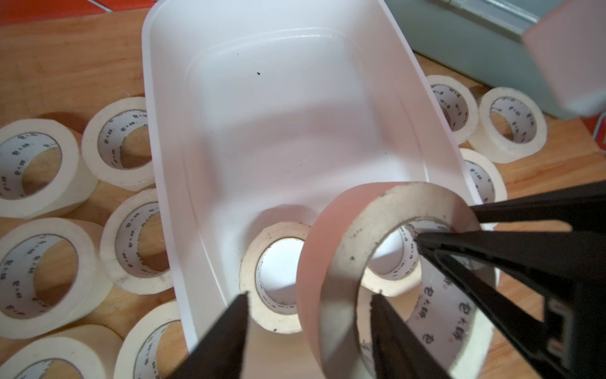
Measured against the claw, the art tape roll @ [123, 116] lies left.
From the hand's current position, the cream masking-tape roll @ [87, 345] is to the left.
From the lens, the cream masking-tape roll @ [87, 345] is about 8.6 inches away.
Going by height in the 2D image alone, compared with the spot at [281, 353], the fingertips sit higher.
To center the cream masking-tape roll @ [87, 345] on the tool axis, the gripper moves 8.8 inches left and 5.8 inches down.
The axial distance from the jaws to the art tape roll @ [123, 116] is 9.1 inches.
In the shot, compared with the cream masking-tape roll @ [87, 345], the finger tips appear higher.
